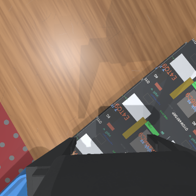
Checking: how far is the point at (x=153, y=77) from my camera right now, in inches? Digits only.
5.4

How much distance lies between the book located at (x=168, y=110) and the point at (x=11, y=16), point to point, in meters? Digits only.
0.203

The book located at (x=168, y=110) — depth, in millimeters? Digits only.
141

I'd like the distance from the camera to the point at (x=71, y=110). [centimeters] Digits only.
15.0

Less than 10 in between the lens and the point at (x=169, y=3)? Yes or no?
Yes

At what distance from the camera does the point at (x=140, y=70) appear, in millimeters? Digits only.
148

